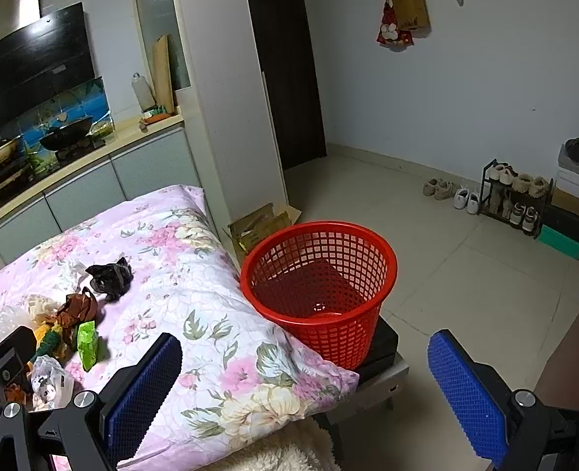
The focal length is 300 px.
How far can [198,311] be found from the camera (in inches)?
13.11

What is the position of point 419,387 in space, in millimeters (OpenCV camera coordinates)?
(408, 479, 808)

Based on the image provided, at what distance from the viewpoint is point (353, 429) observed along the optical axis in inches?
29.34

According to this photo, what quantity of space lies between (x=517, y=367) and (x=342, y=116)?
2230 millimetres

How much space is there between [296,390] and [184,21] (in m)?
1.240

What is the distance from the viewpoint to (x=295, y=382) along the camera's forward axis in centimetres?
25.0

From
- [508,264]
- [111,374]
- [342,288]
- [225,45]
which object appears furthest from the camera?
[508,264]

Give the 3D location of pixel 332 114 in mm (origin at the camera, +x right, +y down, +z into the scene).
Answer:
(362, -1055, 2482)

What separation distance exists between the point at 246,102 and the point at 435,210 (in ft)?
3.948

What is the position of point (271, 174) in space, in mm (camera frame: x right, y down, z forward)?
(-88, -290, 1422)

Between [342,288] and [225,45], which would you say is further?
[225,45]

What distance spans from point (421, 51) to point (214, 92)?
1.355 meters

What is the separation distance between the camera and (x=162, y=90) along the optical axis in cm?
127.9

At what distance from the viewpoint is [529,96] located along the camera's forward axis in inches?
44.62

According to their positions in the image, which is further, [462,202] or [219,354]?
[462,202]

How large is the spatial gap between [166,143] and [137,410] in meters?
1.444

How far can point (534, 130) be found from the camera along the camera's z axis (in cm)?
120.3

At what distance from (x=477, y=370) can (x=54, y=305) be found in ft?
1.703

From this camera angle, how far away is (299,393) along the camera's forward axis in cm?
23.7

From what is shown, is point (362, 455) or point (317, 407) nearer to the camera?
point (317, 407)

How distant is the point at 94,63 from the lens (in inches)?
51.68

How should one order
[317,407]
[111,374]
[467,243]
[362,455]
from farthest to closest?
[467,243] > [362,455] > [111,374] > [317,407]

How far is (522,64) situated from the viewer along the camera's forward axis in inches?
42.17
